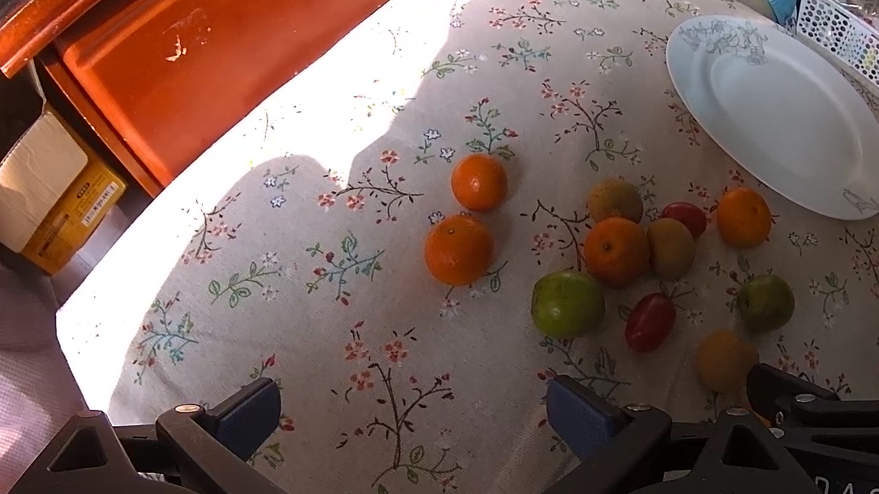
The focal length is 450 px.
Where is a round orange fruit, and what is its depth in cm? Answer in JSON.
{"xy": [480, 182], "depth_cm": 21.9}
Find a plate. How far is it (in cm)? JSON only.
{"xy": [763, 94], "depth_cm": 24.1}
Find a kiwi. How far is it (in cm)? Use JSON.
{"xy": [614, 195], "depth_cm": 20.3}
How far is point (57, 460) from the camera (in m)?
0.064
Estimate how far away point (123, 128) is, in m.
0.248
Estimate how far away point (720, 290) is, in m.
0.193
